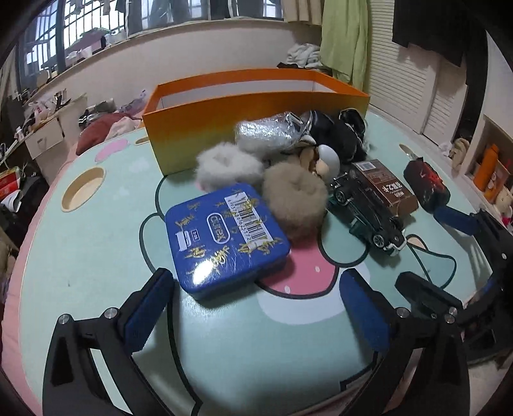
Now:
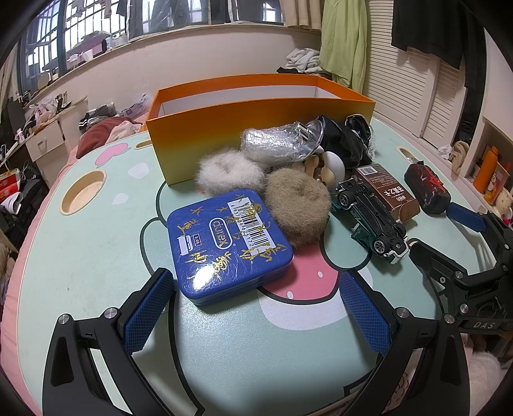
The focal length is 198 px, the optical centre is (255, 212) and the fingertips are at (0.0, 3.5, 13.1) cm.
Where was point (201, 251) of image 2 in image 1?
[200, 247]
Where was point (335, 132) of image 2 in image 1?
[327, 124]
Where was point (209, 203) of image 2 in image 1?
[207, 198]
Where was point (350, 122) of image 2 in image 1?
[344, 115]
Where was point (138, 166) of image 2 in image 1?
[138, 162]
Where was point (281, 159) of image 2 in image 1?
[275, 148]
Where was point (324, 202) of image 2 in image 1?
[321, 196]
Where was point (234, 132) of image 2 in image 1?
[230, 125]
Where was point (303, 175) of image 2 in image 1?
[300, 169]
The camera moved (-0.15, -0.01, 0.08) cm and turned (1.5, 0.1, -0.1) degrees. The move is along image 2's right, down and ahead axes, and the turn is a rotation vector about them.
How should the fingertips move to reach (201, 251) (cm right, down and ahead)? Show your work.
Match in image 1: (200, 247)
Lens distortion: small
With the camera's turn undone = (200, 247) rotated by (-1.5, -0.1, 0.1) degrees = (199, 252)
Parallax in x = 199 - 201 = -2 px, too small to triangulate
Depth by eye ≈ 10.6 cm
Right of the camera ≈ -3.0 cm
Down from the camera ≈ 2.2 cm
Offset = (right, down, depth) - fingertips = (-3.0, 2.2, 10.6) - (0.0, 3.5, 13.1) = (-3.0, -1.3, -2.5) cm
Would closing now pinch that exact spot? no
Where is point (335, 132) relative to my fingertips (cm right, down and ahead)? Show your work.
Match in image 1: (327, 124)
Lens distortion: too large to triangulate
Depth by eye ≈ 15.5 cm
Right of the camera ≈ 7.1 cm
Down from the camera ≈ -7.2 cm
Offset = (right, down, depth) - fingertips = (7.1, -7.2, 15.5) - (0.0, 3.5, 13.1) = (7.1, -10.7, 2.4) cm
Would closing now pinch that exact spot? no
